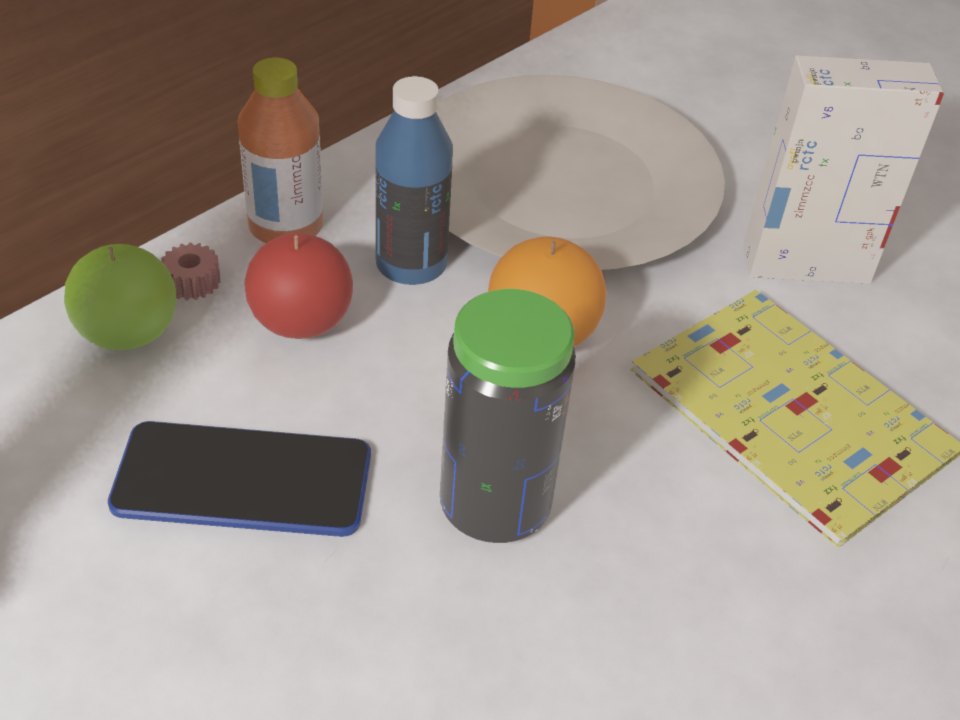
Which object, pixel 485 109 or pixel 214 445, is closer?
pixel 214 445

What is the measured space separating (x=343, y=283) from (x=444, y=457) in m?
0.169

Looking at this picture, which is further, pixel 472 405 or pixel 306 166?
pixel 306 166

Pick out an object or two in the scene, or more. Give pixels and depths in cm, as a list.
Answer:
- bottle (280, 155): 86.4 cm
- box (839, 167): 85.4 cm

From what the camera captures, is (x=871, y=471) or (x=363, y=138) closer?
(x=871, y=471)

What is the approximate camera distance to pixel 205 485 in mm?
752

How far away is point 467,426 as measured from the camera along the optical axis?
0.673m

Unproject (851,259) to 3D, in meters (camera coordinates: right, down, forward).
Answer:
(0.278, -0.075, 0.915)

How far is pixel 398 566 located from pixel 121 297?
0.254 meters

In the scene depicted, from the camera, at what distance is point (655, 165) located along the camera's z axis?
101.2 cm

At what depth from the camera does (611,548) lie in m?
0.747

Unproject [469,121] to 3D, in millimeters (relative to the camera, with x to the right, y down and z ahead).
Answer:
(-9, -201, 1030)

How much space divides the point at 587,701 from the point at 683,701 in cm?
5.4

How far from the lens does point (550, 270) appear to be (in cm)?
81.1

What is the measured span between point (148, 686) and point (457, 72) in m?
1.197

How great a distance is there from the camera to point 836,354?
86.4 centimetres

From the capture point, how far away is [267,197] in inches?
35.09

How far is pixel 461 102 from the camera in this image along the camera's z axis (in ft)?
3.412
